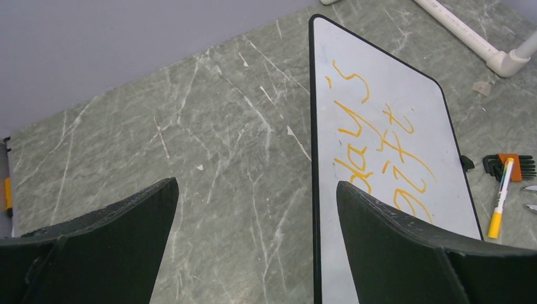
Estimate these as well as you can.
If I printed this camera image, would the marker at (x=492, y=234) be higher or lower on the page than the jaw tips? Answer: lower
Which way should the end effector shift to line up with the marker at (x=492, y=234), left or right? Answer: right
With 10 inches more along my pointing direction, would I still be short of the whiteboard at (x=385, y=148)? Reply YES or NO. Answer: NO
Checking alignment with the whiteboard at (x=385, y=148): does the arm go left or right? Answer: right
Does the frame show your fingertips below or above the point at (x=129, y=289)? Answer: above
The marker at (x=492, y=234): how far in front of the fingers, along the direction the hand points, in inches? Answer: 3.3 inches
